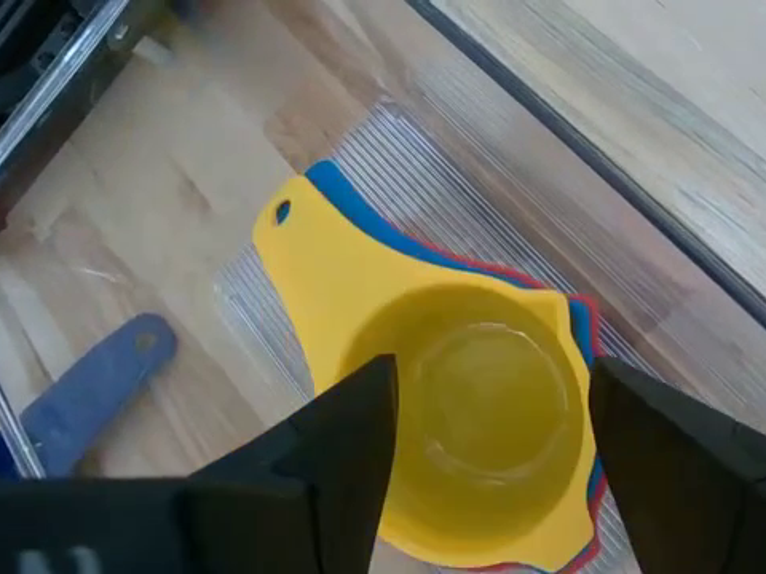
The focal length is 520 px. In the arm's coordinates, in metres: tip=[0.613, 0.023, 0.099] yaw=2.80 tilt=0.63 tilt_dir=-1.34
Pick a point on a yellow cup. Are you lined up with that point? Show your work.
Yellow cup: at (485, 499)
Where the gripper would land if it went straight down: (550, 374)
Error right in the picture ≈ -0.019 m
Error up in the picture ≈ -0.038 m
Picture right, in the arm's axes = (cos(yaw), sin(yaw)) = (cos(2.80), sin(2.80)) = (-0.942, 0.335)
Picture up, in the arm's axes = (-sin(yaw), cos(yaw)) = (-0.335, -0.942)
Move = error right · picture right + error up · picture up = -0.019 · (-0.942, 0.335) + (-0.038) · (-0.335, -0.942) = (0.031, 0.029) m
New position = tip + move = (0.613, 0.023) + (0.031, 0.029) = (0.644, 0.052) m
Length of the move = √(0.031² + 0.029²) = 0.042 m
Lined up (within 0.02 m)? 0.042 ≥ 0.02, so no
